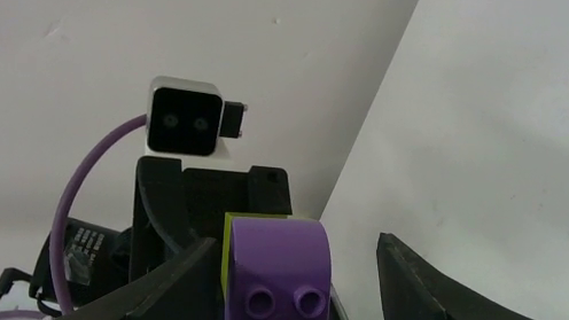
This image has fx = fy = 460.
- Quick sanity check: is the small purple plastic brick closer than 0.04 meters to the end effector tips?
- yes
